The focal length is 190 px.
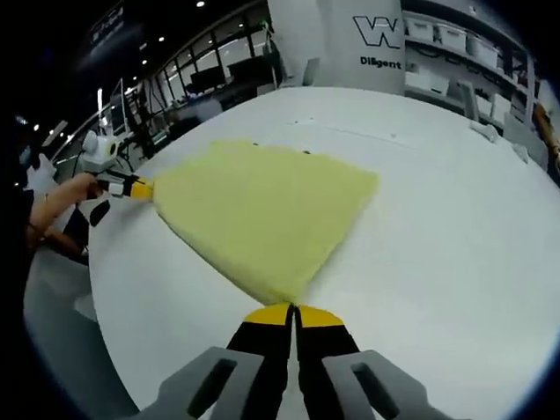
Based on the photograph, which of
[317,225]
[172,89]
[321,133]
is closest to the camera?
[317,225]

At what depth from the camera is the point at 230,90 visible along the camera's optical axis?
5.969 ft

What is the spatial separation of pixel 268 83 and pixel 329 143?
2.421m

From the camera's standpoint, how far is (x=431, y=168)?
0.225 meters

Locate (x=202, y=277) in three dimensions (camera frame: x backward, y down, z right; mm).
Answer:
(-174, 70, -82)

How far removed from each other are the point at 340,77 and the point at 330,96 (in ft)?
6.394

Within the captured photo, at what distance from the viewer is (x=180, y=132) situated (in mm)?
2323

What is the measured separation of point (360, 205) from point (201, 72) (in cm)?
299.5

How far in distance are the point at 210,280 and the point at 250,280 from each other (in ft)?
0.160

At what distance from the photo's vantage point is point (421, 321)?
9.8 cm

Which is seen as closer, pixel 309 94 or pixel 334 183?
pixel 334 183

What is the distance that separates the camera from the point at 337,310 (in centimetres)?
12.8

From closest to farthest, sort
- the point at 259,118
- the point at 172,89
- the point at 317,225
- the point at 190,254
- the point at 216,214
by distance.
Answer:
the point at 317,225
the point at 190,254
the point at 216,214
the point at 259,118
the point at 172,89

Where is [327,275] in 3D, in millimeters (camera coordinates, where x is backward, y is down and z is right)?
(-153, 57, 42)

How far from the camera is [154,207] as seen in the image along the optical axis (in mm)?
298

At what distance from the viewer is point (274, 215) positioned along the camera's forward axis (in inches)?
7.83

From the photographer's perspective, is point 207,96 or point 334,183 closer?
point 334,183

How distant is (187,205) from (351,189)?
0.755ft

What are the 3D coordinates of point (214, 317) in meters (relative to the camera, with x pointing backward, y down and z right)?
(-0.142, 0.097, -0.062)

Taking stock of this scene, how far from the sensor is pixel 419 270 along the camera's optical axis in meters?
0.130

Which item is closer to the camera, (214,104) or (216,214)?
(216,214)

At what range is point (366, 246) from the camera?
164 mm

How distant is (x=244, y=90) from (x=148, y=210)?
2.223 m
